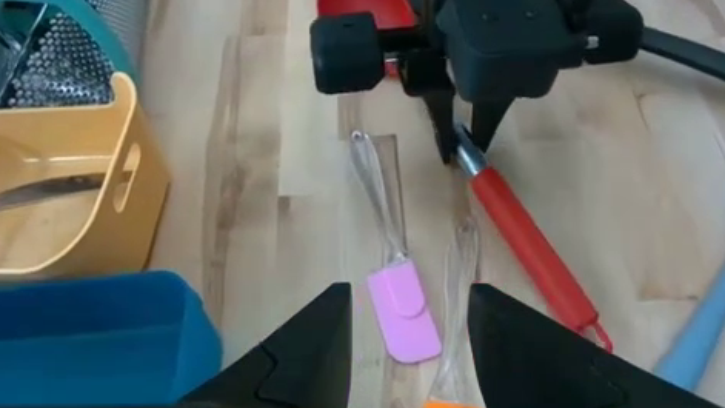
(1) Give me the depth of the small pink spatula at (404,313). Give it in mm. Answer in JSON.
Solution: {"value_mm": 296}
(2) Which object lies further away from the lens, the point at (80,227) or the red-headed spatula at (524,236)? Answer in JSON.
Solution: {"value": "point at (80,227)"}
(3) Could you estimate how far the point at (193,216) is from the camera? Give it in mm. Answer in JSON.
Solution: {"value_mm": 356}
(4) Can you see whether the point at (296,88) or the point at (618,304) is farther from the camera? Answer in JSON.
Solution: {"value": "point at (296,88)"}
